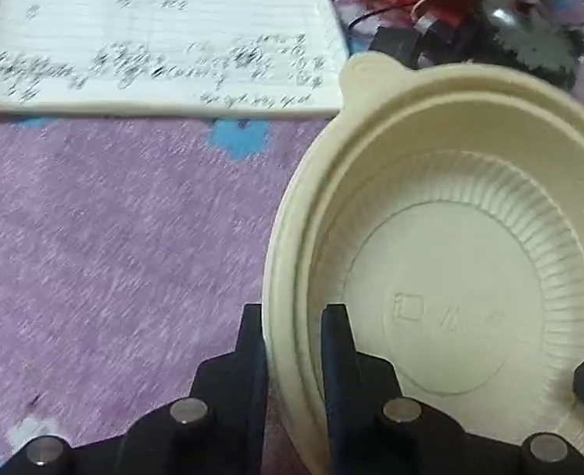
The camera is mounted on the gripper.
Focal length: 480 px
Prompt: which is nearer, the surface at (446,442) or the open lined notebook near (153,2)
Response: the surface at (446,442)

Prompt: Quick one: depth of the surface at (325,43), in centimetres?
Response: about 21 centimetres

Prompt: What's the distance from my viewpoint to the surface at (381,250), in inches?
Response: about 6 inches

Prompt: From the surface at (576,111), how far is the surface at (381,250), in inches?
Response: about 3 inches

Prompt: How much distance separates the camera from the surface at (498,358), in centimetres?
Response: about 15 centimetres

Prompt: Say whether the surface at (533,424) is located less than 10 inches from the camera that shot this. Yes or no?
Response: yes

